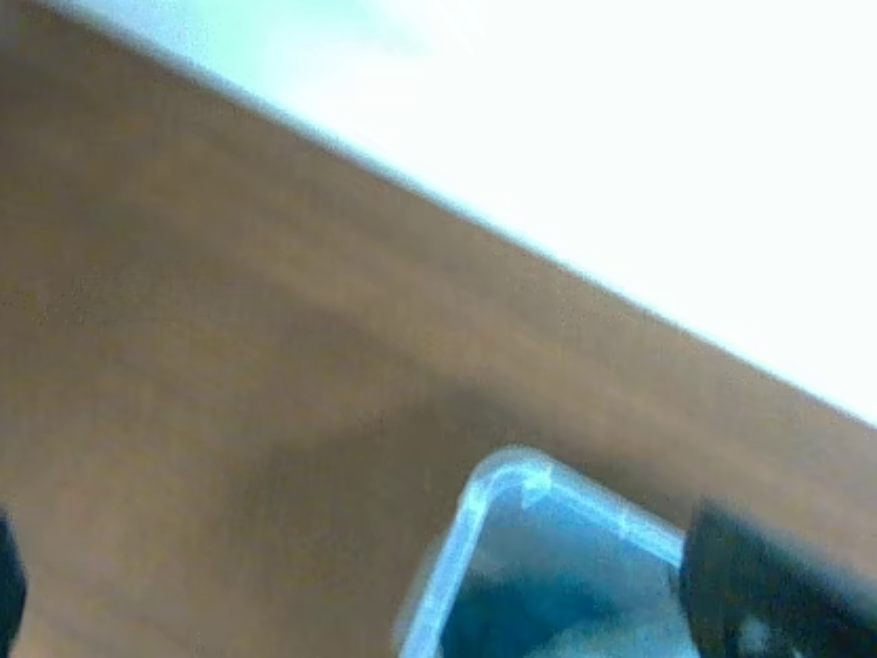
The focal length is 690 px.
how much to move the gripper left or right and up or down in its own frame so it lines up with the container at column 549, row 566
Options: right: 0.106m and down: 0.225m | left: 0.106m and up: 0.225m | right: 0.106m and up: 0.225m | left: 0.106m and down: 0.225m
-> right: 0.106m and down: 0.225m
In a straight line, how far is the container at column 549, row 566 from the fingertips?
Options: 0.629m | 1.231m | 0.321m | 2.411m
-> 0.321m
